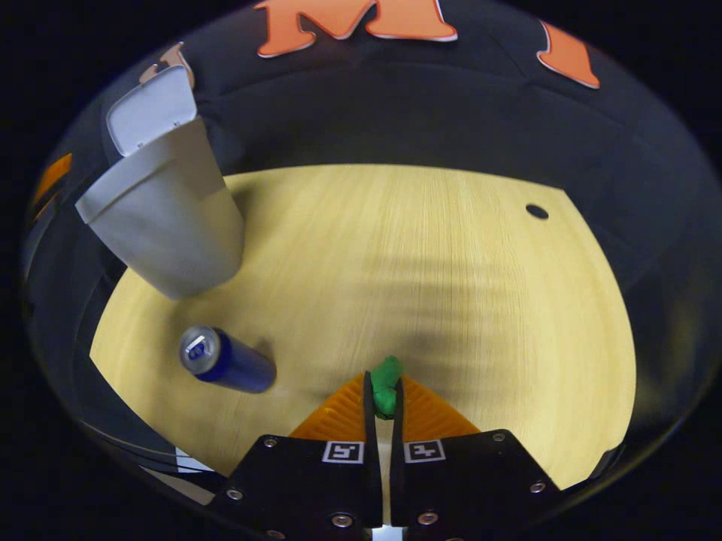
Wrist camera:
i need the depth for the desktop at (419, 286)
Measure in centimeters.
33 centimeters.
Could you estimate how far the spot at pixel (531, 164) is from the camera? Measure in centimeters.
43 centimeters.
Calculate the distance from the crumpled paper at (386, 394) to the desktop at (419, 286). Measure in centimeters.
24 centimeters.
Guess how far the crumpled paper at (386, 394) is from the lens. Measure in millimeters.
107 millimeters.
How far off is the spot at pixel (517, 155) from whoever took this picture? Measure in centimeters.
42 centimeters.
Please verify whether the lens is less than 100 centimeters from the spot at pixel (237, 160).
Yes.
